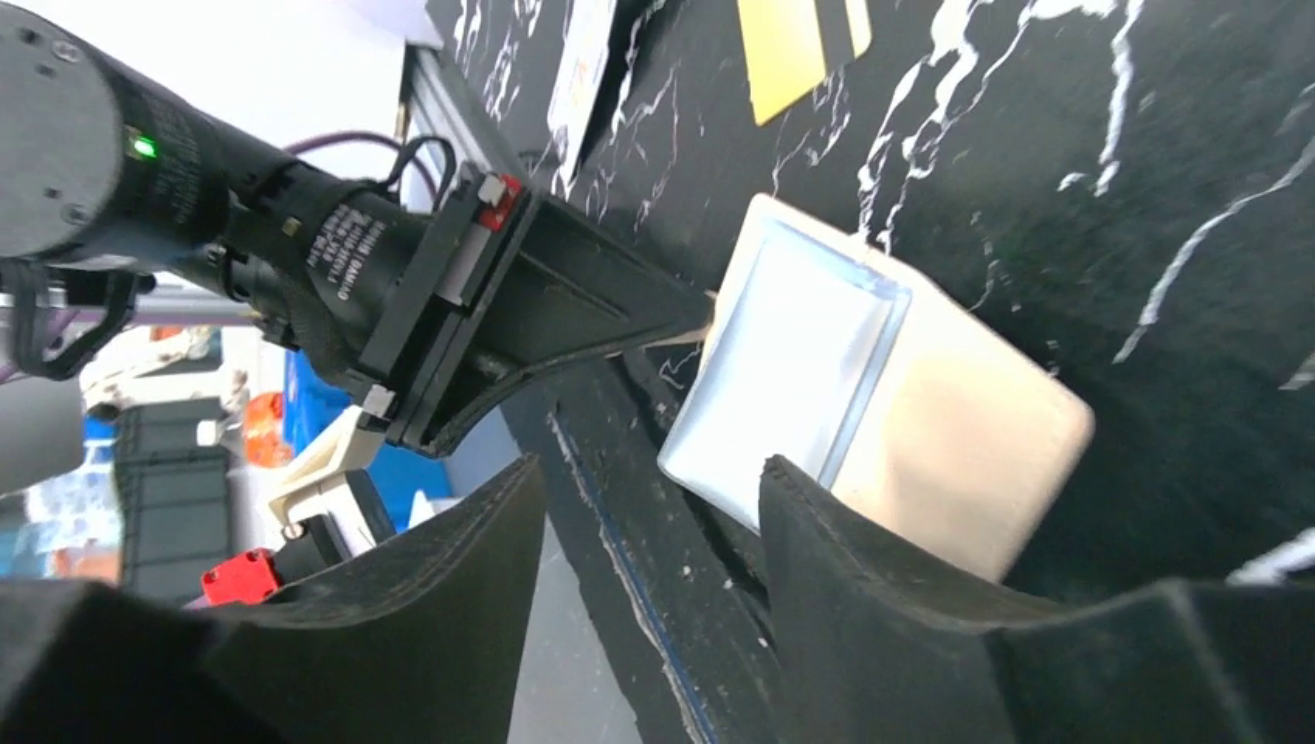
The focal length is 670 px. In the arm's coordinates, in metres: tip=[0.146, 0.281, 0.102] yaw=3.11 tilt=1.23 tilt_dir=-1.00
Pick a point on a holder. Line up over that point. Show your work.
Holder: pixel (900, 419)
Spot straight below the gripper: (885, 445)
Error right in the picture ≈ 0.005 m
Error up in the picture ≈ 0.007 m
Picture right, in the arm's axes = (cos(yaw), sin(yaw)) = (cos(3.11), sin(3.11)) = (-1.000, 0.032)
Picture up, in the arm's axes = (-sin(yaw), cos(yaw)) = (-0.032, -1.000)
Move = error right * picture right + error up * picture up = 0.005 * (-1.000, 0.032) + 0.007 * (-0.032, -1.000) = (-0.005, -0.007) m
Goal = tip + move = (0.146, 0.281) + (-0.005, -0.007) = (0.141, 0.274) m
Length of the move = sqrt((-0.005)^2 + (-0.007)^2) = 0.009 m
Lined up before moving (within 0.02 m)? 0.009 < 0.02, so yes
